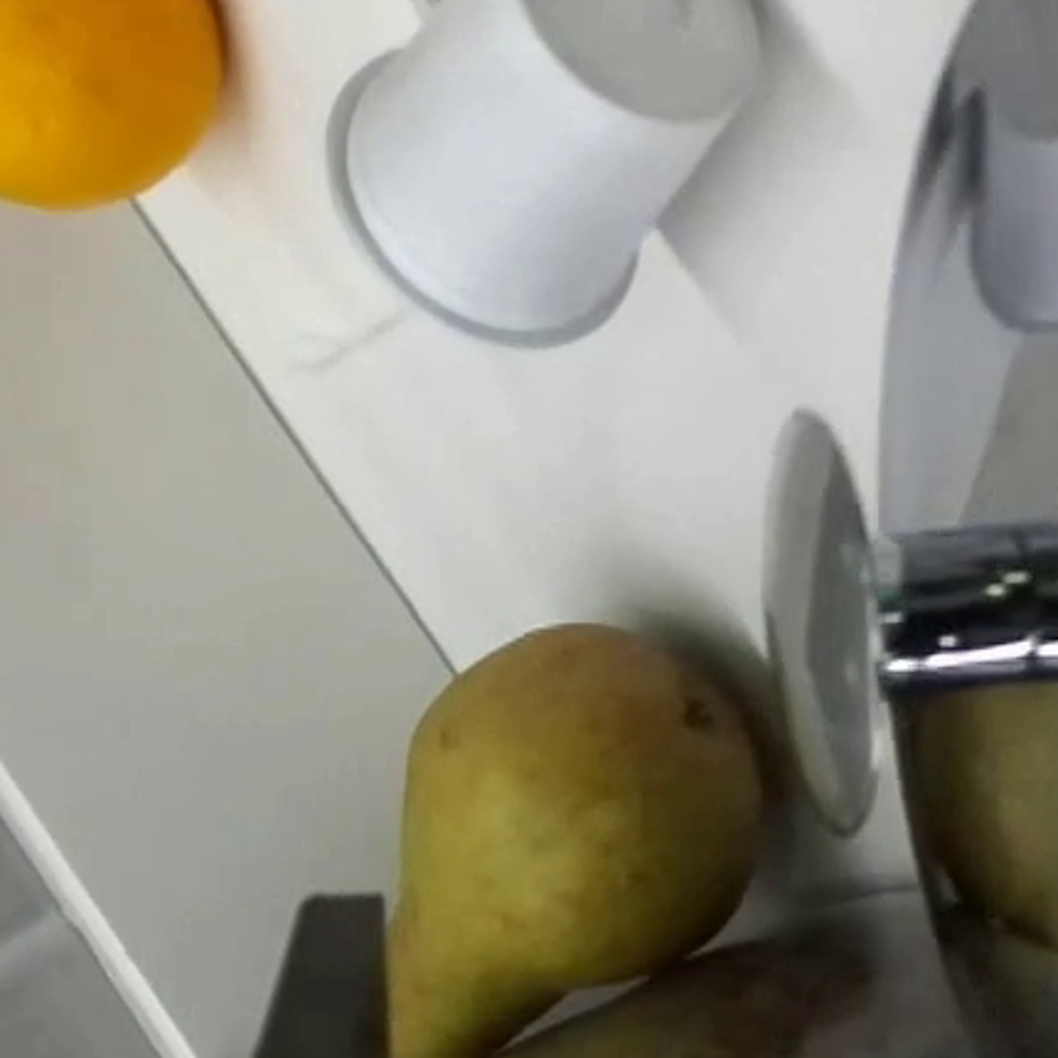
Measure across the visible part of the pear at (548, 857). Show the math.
True size ~ 6.5 cm
Edges: (401, 843), (749, 878)
Apparent size = sqrt((749 - 401)**2 + (878 - 843)**2) = 350 px
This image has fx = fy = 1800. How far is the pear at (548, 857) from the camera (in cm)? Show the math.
Depth = focal length * true size / apparent size = 1800 * 6.5 / 350 = 33.4 cm
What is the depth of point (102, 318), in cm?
42.3
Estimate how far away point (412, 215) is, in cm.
25.1
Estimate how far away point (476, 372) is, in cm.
34.9
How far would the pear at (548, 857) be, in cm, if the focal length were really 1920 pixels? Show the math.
Depth = focal length * true size / apparent size = 1920 * 6.5 / 350 = 35.7 cm
